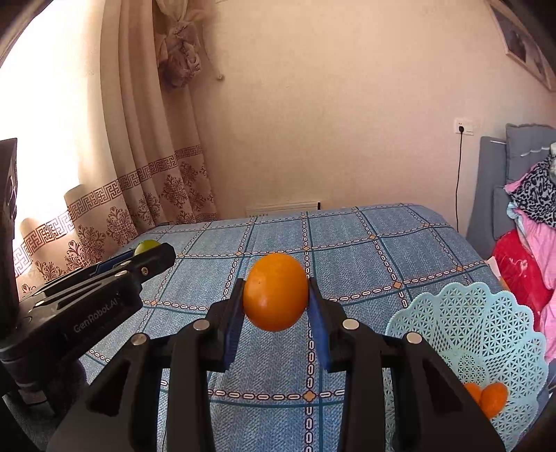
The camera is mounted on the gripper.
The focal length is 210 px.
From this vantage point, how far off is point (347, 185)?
Approximately 108.7 centimetres.

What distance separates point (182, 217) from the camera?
Approximately 83.8 centimetres.

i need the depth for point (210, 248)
Approximately 43.3 centimetres.

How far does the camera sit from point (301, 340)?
Approximately 22.9 centimetres.

